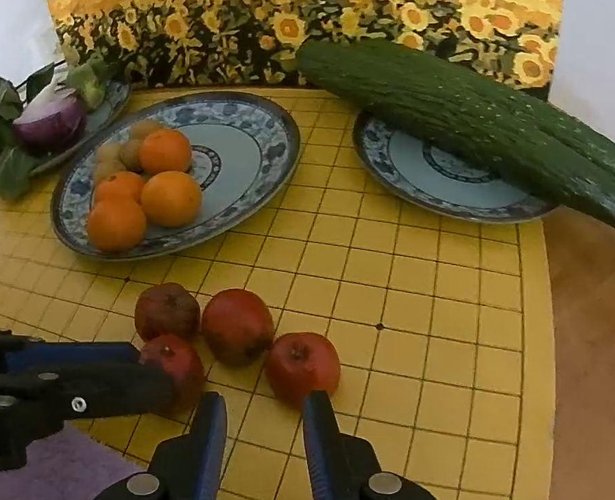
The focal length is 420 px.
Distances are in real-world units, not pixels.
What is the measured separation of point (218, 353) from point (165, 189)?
9.9cm

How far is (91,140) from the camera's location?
0.987 feet

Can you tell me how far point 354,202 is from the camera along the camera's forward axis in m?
0.248

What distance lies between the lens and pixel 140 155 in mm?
256

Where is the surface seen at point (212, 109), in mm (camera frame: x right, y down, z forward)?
(-74, -114, 320)

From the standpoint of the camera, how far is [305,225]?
0.785 feet

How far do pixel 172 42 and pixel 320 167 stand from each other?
21.7 centimetres

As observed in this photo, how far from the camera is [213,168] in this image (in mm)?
278

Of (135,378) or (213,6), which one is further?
(213,6)

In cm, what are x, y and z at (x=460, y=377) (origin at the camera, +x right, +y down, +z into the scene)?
(6.9, 5.4, 17.2)

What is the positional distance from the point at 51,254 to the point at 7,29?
37.6 cm

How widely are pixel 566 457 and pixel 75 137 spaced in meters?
0.404

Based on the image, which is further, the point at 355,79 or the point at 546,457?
the point at 355,79

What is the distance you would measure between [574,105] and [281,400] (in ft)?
1.081

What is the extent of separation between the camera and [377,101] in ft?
0.833

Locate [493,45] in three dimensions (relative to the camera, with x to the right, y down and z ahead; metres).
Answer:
(0.147, -0.161, 0.278)

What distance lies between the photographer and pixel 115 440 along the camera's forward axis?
0.163 metres

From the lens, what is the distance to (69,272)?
23.5 cm

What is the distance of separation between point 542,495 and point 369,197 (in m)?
0.185

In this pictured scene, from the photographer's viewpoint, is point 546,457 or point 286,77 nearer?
point 546,457

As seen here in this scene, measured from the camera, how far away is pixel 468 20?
0.273 meters

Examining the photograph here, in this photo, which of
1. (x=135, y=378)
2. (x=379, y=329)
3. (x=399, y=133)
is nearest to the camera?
(x=135, y=378)

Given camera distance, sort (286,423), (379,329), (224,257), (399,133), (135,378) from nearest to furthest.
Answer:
(135,378)
(286,423)
(379,329)
(224,257)
(399,133)
